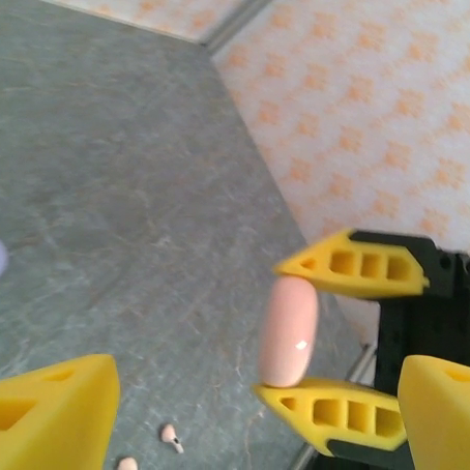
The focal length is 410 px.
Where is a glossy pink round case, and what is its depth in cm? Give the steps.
Location: (289, 325)
Opposite edges: (280, 386), (298, 278)
Size in pixels = sqrt((298 - 280)**2 + (386 - 278)**2) = 109 px
Actual size ~ 4.5 cm
Distance = focal length * actual size / size in pixels = 410 * 4.5 / 109 = 16.9 cm
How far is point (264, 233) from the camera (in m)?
0.713
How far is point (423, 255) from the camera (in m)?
0.178
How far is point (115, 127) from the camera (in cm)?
55.1
